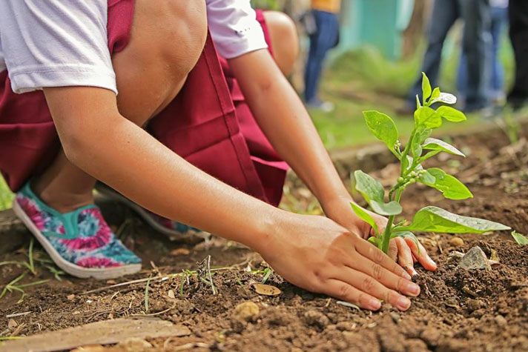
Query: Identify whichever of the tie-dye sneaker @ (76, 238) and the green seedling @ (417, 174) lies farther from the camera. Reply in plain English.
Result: My answer is the tie-dye sneaker.
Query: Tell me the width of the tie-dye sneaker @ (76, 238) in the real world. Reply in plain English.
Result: Looks like 9.6 cm.
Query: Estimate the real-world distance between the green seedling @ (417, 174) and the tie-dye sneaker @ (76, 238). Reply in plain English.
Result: Roughly 51.5 cm.
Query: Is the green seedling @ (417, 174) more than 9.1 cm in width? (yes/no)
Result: yes
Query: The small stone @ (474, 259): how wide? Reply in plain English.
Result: I'd estimate 3.0 cm.
